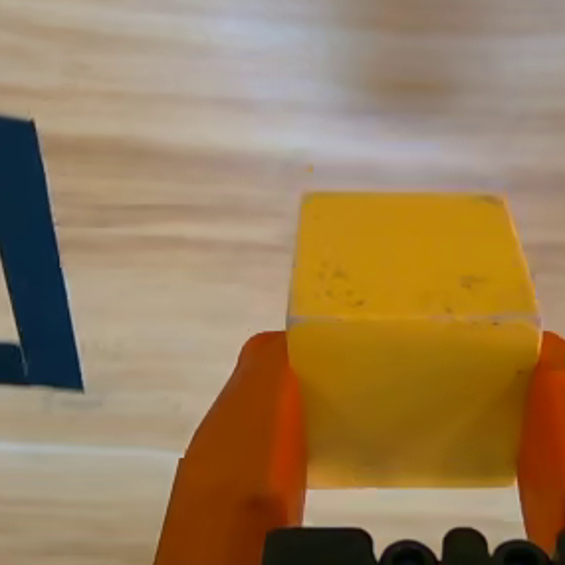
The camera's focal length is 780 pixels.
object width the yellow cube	41 mm
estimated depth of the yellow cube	125 mm
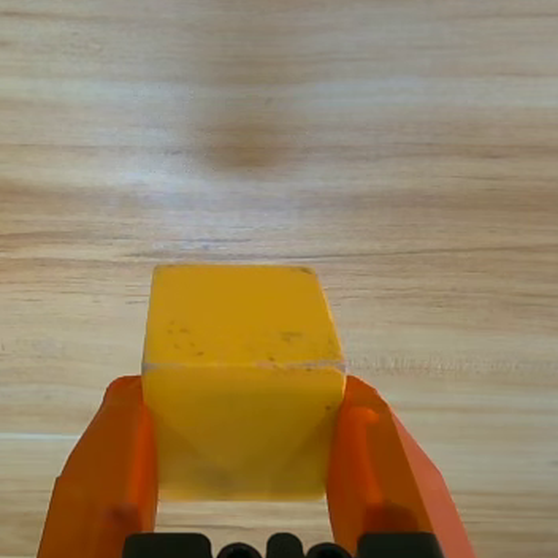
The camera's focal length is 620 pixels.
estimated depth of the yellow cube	125 mm
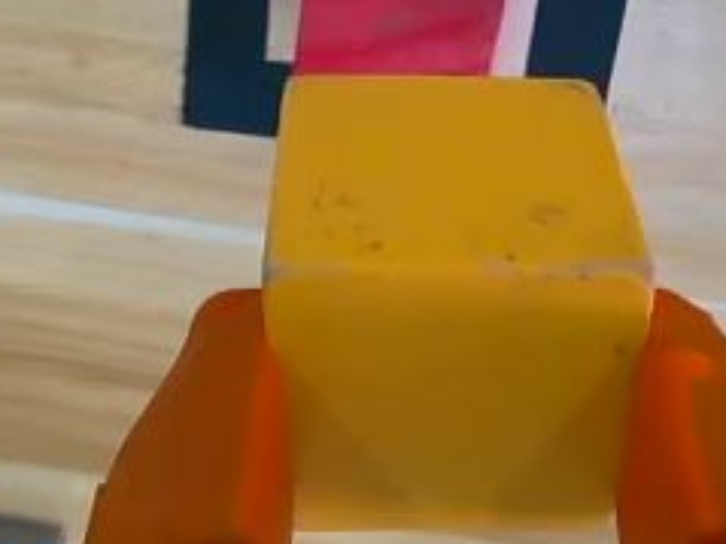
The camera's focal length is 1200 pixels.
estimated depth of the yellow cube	125 mm
